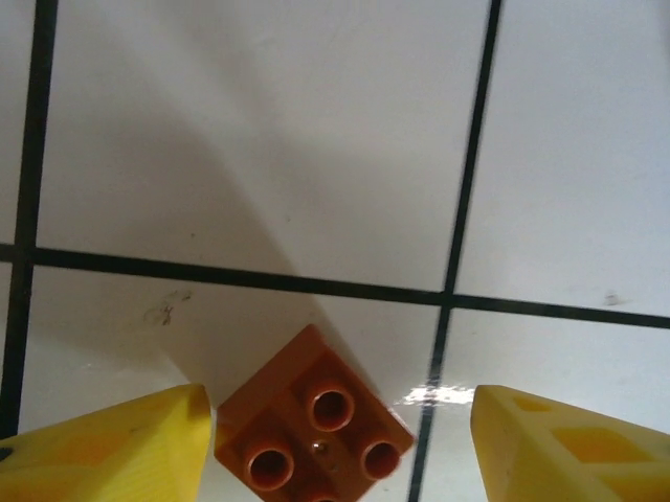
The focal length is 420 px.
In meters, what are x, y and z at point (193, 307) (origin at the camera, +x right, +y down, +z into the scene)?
(-0.032, 0.013, 0.095)

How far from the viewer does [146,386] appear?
9.4cm

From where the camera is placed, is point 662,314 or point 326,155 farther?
point 662,314

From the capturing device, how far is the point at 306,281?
0.100 m

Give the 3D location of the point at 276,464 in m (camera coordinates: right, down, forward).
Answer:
(-0.011, 0.041, 0.081)

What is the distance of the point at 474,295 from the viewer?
0.367 feet

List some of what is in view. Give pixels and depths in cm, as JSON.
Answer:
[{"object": "orange-brown brick", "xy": [311, 424], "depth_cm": 8.0}]

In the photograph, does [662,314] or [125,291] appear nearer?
[125,291]

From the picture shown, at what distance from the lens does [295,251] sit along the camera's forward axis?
99 mm

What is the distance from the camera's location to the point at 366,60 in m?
0.098

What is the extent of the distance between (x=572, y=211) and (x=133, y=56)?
11.8 centimetres

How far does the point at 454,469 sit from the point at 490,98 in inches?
4.02

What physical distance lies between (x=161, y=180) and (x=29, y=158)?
26 millimetres

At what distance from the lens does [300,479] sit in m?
0.085

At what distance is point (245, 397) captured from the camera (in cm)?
9.2

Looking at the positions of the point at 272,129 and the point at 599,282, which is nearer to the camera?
the point at 272,129

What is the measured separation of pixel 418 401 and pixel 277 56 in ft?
0.306

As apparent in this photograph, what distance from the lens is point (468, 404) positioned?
11.5 cm
